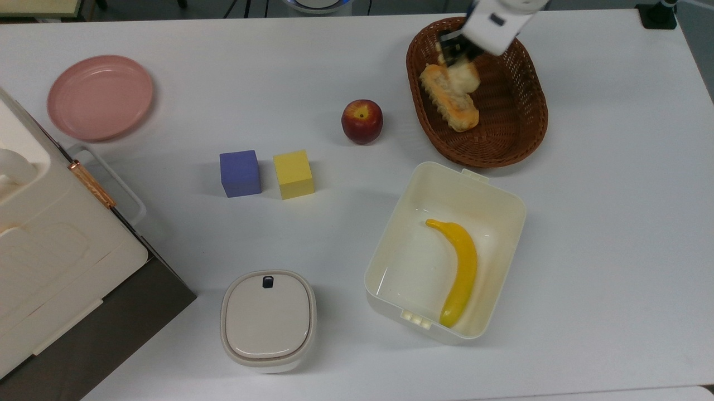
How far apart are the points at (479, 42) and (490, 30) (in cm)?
1.9
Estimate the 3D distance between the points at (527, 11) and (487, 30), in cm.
5.4
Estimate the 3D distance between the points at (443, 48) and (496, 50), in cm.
13.0
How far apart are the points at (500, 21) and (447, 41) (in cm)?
12.4
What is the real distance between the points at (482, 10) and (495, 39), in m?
0.041
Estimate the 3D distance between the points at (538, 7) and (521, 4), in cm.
2.8
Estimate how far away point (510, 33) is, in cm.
65.2
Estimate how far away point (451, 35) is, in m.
0.762
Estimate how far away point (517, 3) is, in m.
0.630
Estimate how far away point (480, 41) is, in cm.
65.7
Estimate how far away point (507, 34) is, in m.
0.652
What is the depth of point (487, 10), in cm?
64.9
